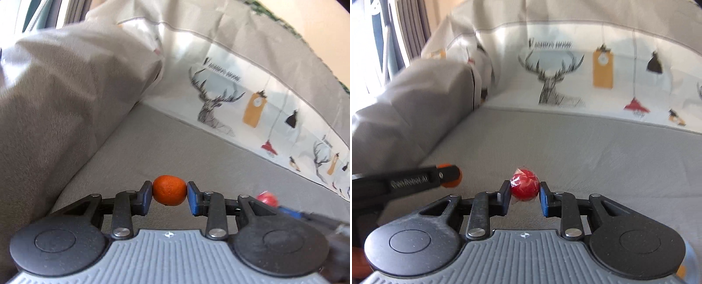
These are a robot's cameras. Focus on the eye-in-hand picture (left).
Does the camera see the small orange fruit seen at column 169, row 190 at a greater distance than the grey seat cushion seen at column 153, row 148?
no
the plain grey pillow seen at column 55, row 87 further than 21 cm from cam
no
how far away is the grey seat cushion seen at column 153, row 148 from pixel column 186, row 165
6.6 cm
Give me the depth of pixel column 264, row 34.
37.4 cm
